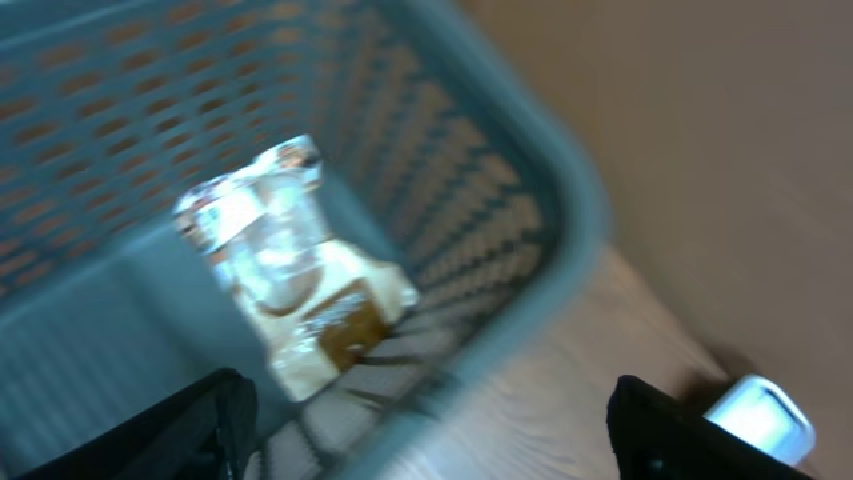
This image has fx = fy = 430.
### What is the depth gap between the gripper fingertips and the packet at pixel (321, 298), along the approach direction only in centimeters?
approximately 26.6 centimetres

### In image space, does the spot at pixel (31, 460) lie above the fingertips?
no

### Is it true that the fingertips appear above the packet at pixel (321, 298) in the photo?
no

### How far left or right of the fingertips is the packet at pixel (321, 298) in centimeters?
9.8 centimetres to the left

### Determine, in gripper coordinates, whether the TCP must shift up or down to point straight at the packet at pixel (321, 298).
down

